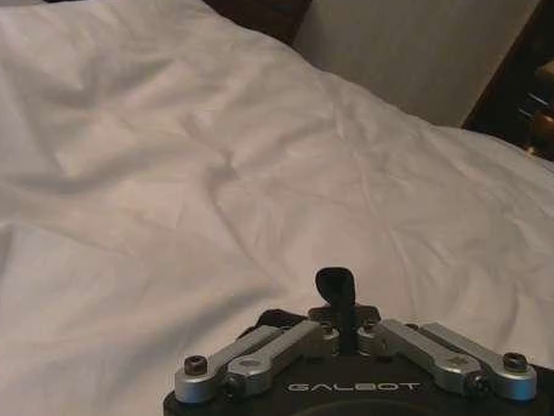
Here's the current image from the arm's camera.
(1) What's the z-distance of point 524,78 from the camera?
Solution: 335.6 cm
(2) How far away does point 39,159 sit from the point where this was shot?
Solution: 32.8 cm
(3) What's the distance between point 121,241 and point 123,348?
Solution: 8.7 cm
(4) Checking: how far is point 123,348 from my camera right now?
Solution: 23.0 cm
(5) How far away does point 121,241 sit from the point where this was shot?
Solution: 30.1 cm
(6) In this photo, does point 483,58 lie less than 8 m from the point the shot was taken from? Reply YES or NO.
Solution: YES
